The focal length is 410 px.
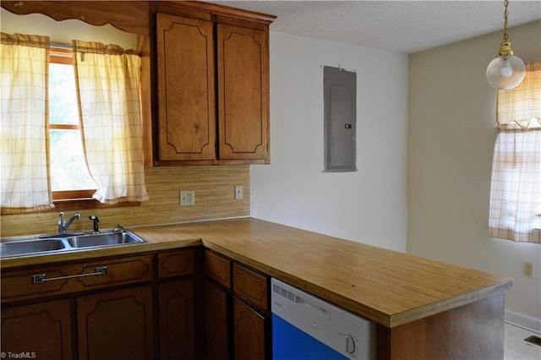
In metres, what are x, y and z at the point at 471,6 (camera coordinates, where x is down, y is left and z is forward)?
(-1.17, -1.35, 2.77)

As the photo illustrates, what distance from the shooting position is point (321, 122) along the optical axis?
3588 mm

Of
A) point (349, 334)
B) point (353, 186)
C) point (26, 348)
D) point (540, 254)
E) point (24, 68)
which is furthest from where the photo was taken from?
point (353, 186)

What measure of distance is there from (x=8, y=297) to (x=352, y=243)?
5.71 ft

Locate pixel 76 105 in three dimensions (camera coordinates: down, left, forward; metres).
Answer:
(-0.49, 1.27, 2.69)

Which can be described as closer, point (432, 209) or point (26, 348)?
point (26, 348)

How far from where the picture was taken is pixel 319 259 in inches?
74.2

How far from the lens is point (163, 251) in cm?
234

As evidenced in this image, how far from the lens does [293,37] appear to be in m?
3.40

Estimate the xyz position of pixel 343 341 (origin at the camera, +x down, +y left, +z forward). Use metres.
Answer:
(0.54, -0.24, 1.36)

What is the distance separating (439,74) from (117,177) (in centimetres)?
299

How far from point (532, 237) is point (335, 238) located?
180 cm

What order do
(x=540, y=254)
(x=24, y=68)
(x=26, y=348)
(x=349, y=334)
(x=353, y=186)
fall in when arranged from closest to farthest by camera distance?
(x=349, y=334) → (x=26, y=348) → (x=24, y=68) → (x=540, y=254) → (x=353, y=186)

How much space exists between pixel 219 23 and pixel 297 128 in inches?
43.1

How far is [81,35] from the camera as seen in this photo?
2643 millimetres

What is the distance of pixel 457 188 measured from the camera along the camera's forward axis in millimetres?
3746

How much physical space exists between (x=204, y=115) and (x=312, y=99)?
1.16 meters

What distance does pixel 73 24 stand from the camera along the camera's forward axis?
262 cm

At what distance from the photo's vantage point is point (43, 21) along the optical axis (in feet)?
8.34

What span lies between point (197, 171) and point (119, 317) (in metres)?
1.16

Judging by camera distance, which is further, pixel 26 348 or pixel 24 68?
pixel 24 68

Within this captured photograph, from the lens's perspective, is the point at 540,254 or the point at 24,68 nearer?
the point at 24,68

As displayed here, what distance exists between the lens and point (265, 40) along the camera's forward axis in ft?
9.66
